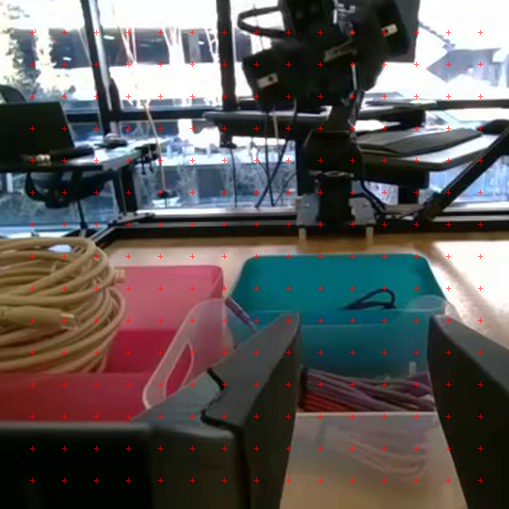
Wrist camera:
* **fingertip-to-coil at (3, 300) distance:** 314 millimetres
